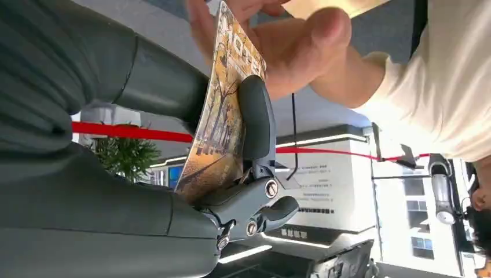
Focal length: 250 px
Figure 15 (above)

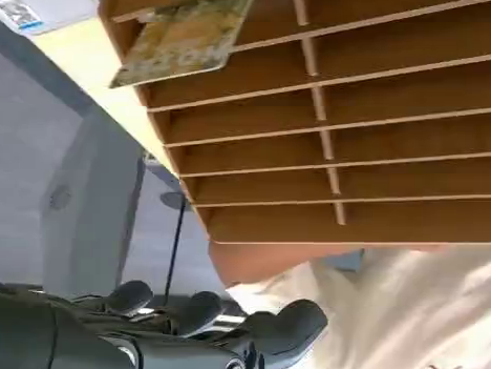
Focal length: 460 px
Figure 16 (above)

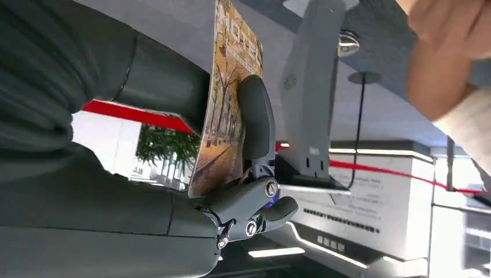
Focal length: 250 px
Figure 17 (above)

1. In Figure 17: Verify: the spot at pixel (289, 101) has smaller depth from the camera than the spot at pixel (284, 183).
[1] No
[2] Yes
[1] No
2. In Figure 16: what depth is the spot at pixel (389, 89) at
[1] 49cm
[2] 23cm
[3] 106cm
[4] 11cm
[2] 23cm
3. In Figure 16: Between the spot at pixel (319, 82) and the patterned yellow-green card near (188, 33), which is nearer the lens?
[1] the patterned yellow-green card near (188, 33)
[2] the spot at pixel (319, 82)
[1] the patterned yellow-green card near (188, 33)
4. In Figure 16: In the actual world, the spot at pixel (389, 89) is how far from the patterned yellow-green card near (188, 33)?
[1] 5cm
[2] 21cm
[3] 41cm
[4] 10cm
[4] 10cm
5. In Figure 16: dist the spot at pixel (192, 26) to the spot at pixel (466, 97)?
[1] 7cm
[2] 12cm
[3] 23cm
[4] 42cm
[2] 12cm
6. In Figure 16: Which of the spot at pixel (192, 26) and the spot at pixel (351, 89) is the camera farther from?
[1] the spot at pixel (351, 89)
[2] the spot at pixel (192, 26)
[1] the spot at pixel (351, 89)
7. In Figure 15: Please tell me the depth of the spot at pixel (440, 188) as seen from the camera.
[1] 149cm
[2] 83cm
[1] 149cm
